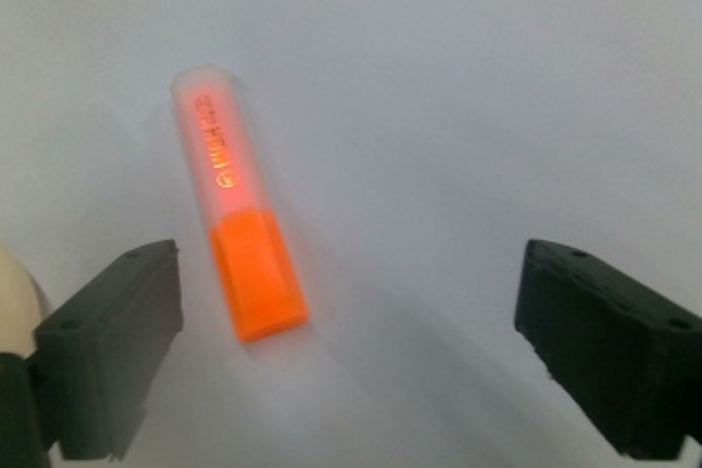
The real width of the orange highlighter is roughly 0.023 m.
